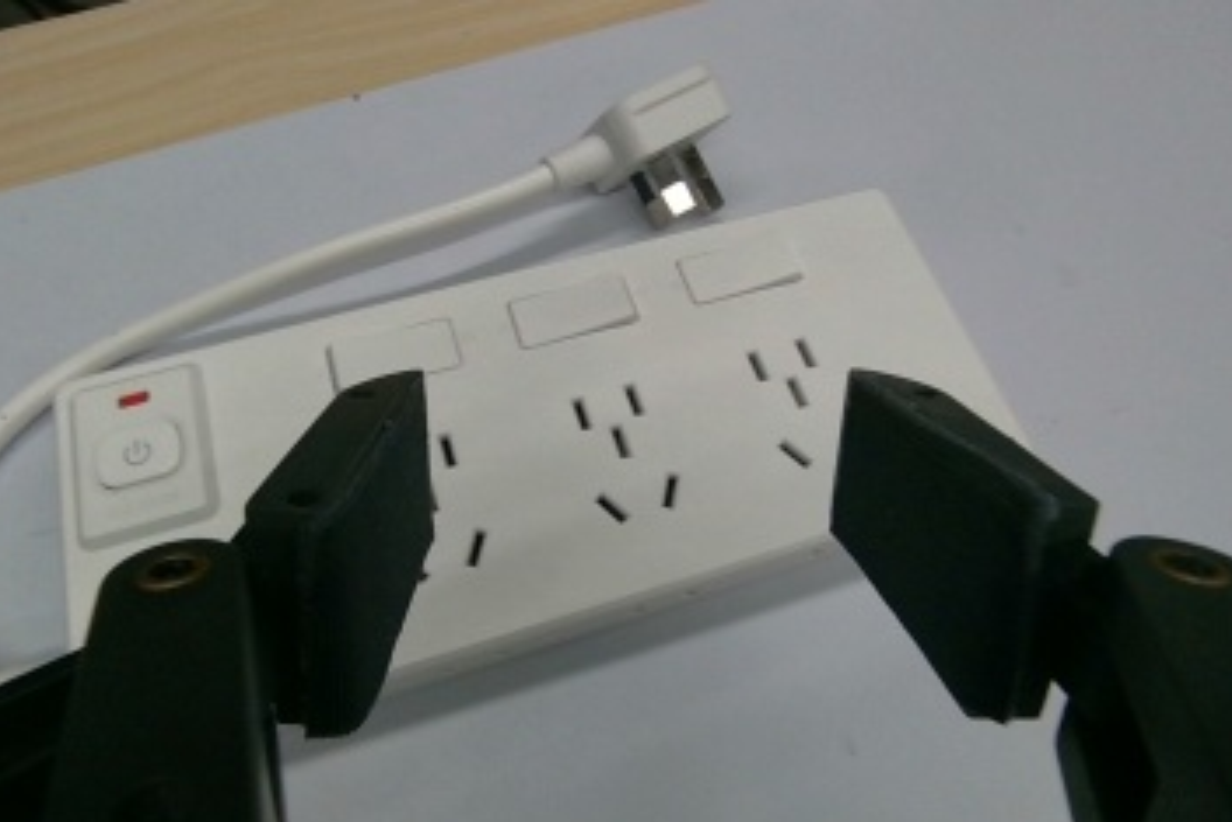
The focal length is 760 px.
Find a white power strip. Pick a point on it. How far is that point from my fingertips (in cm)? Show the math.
Where the fingertips would meet: pixel (652, 433), depth ~ 11.2 cm
White power strip: pixel (638, 365), depth ~ 18.0 cm
Forward = object depth - fingertip depth = 18.0 - 11.2 = 6.8 cm
Right of the fingertips ~ 0.3 cm
Down from the fingertips ~ -1.5 cm
Straight-line distance = sqrt(forward**2 + right**2 + down**2) = sqrt(6.8**2 + 0.3**2 + (-1.5)**2) = 7.0 cm
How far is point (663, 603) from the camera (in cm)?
16.8
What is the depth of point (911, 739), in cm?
17.2
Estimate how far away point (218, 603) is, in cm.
6.7
